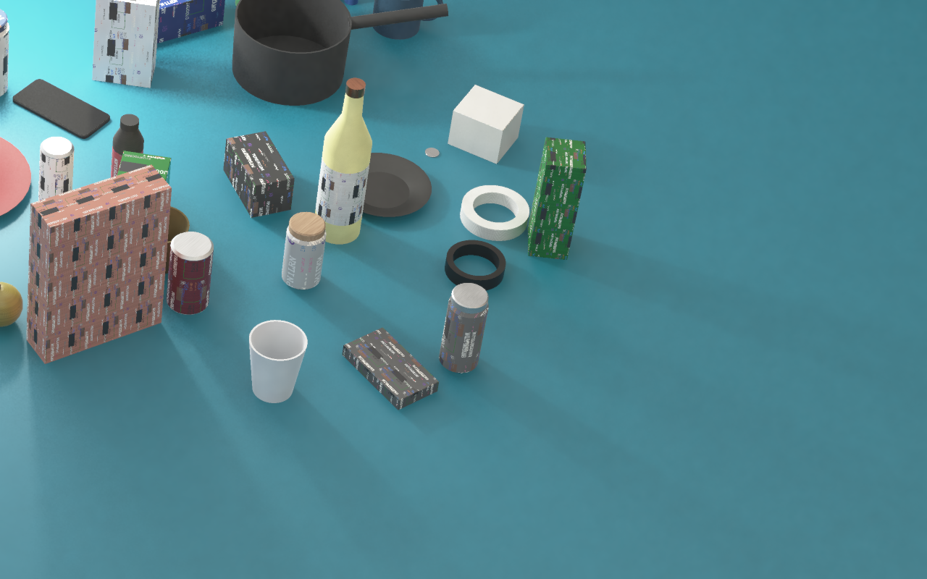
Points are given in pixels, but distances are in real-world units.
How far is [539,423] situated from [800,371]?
0.46 meters

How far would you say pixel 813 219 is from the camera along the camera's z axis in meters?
4.54

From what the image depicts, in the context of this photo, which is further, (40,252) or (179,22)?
(179,22)

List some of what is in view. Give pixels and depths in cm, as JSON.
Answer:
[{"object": "pot", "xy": [301, 45], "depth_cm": 470.1}]

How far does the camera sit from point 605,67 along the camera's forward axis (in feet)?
15.68

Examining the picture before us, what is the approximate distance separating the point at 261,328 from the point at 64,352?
0.30m

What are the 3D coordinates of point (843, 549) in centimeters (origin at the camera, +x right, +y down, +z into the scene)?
(56.4, 38.7, 398.2)

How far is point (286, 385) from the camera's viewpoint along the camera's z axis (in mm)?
4025

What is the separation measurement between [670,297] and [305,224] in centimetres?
61.5

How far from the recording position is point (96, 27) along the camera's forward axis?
14.716 feet

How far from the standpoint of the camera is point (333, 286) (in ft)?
13.97

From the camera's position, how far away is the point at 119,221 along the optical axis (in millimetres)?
3940

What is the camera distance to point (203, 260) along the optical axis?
409.3cm

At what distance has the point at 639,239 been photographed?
14.578ft

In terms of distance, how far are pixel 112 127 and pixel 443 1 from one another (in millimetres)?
718

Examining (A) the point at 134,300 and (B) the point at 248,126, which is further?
(B) the point at 248,126

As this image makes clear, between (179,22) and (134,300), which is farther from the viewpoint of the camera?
(179,22)

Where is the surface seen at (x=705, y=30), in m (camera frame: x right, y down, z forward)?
(0.442, -0.475, 4.902)
